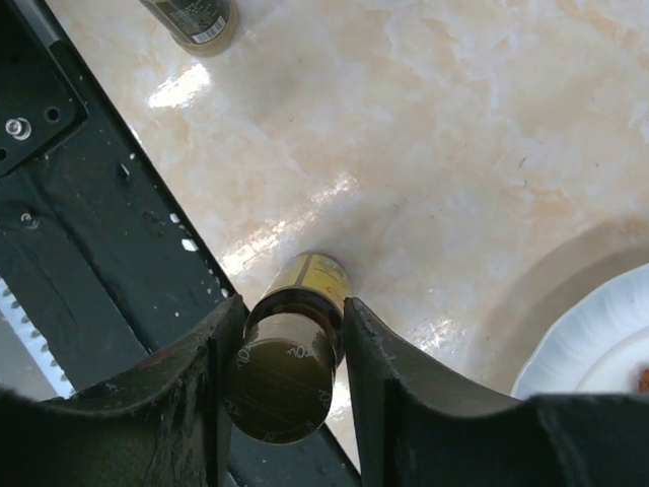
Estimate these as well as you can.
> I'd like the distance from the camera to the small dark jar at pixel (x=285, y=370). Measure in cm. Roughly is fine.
It's about 11 cm away.
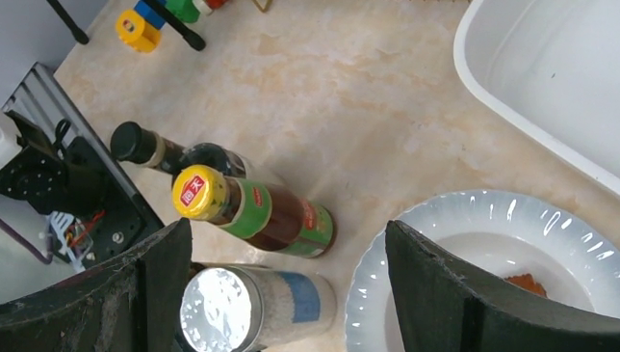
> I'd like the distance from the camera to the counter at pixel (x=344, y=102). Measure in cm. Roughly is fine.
It's about 44 cm away.
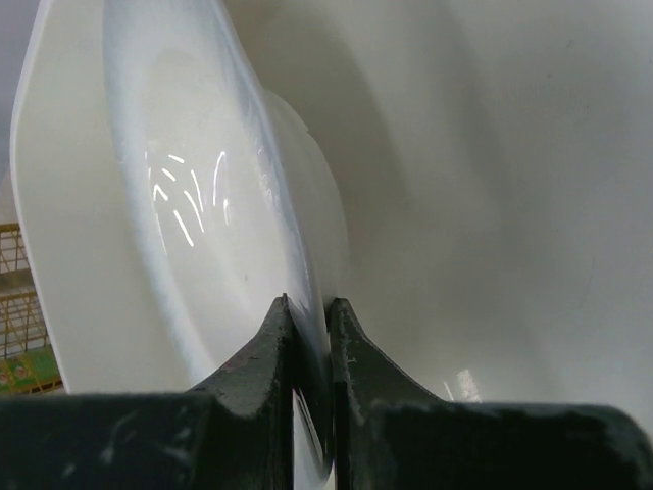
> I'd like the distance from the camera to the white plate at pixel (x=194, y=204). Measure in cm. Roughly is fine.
It's about 22 cm away.
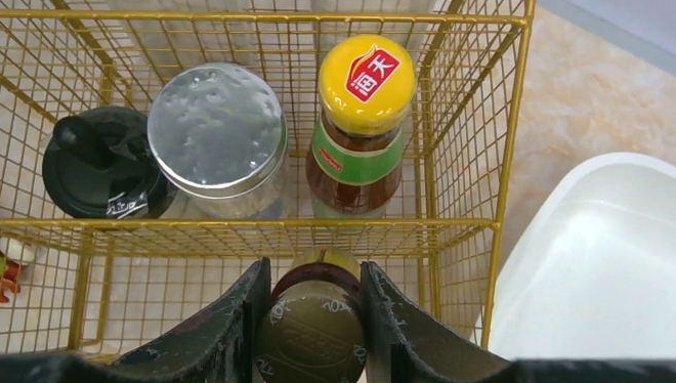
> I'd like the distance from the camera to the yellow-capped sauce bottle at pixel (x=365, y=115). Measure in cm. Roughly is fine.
It's about 15 cm away.
